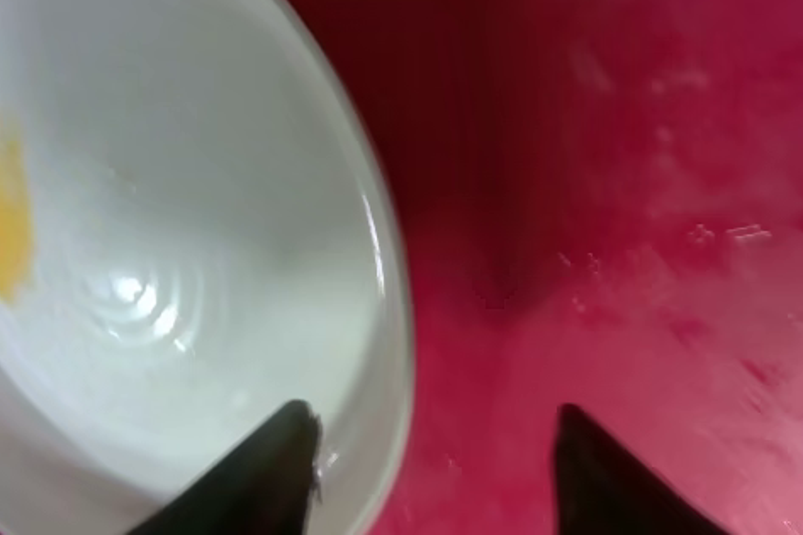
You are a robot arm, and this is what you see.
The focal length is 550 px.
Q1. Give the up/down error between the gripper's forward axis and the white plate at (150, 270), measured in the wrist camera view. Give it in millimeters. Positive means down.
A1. -1

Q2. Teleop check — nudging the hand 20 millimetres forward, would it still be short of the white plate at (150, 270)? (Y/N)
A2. Y

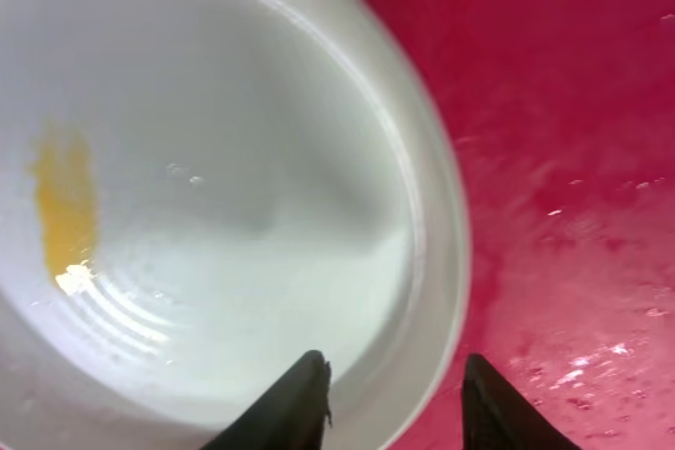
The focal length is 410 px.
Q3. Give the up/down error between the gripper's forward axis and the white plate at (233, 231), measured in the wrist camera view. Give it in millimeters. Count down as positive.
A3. -15

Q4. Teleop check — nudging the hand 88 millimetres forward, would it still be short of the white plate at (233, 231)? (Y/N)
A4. N

